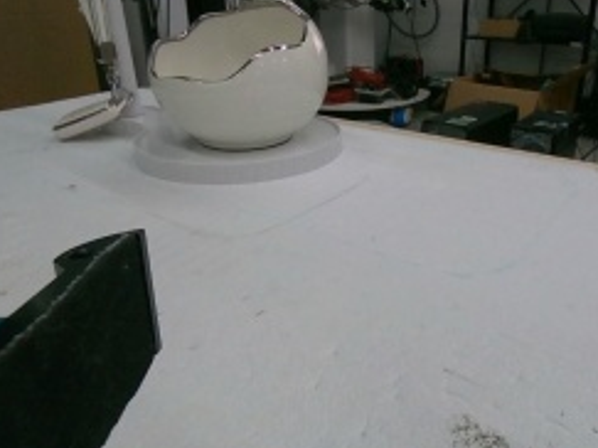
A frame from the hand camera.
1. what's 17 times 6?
17 times 6 is 102.
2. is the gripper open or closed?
Can't say for sure, since only one dark finger is visible at the left edge.
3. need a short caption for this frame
Wavy-rimmed bowl on a white work table
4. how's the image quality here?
Soft, grainy and low-res
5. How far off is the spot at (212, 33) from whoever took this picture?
45cm.
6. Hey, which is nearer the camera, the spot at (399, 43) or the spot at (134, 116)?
The spot at (134, 116).
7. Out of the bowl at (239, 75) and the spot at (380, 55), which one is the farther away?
The spot at (380, 55).
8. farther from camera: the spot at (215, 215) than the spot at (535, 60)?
No.
